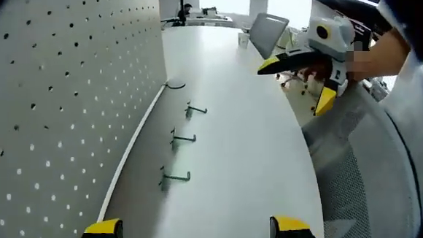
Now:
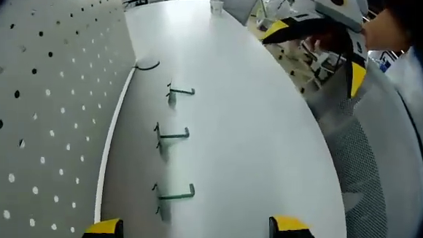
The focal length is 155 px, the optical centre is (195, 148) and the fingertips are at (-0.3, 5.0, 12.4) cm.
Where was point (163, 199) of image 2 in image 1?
[166, 177]
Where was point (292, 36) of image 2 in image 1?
[282, 69]
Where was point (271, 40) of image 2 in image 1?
[264, 72]
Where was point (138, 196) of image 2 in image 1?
[149, 172]
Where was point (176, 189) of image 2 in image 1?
[178, 173]
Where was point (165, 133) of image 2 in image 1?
[178, 135]
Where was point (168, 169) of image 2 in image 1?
[174, 159]
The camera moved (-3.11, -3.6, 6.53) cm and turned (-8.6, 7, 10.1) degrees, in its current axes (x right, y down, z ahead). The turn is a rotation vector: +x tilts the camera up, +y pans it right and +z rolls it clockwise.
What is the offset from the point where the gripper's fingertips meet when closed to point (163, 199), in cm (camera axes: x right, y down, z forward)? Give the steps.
In image 1: (166, 177)
Lens distortion: small
With the camera's turn undone = (166, 177) rotated by (8.6, -7, -10.1) degrees = (150, 160)
Parallax in y = 160 − 199 = -39 px
Pixels from centre = 160 − 148 = 12 px
Depth = (focal length × move down − pixels from centre × move ahead) ÷ parallax = (155 × (-3.6) − 12 × 6.53) ÷ (-39) = (-558 − 78.36) ÷ (-39) = -636.36 ÷ (-39) = 16.3 cm
Right of the camera ≈ -3.6 cm
Down from the camera ≈ 5.7 cm
Offset = (right, down, depth) − fingertips = (-3.6, 5.7, 16.3) − (-0.3, 5.0, 12.4) = (-3.3, 0.7, 3.9) cm
Between the fingers? no
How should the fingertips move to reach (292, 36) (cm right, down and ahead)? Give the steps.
In image 1: (282, 69)
Lens distortion: too large to triangulate
Estimated depth ≈ 13.9 cm
Right of the camera ≈ 13.5 cm
Down from the camera ≈ -15.5 cm
Offset = (right, down, depth) − fingertips = (13.5, -15.5, 13.9) − (-0.3, 5.0, 12.4) = (13.8, -20.5, 1.5) cm
Between the fingers? no
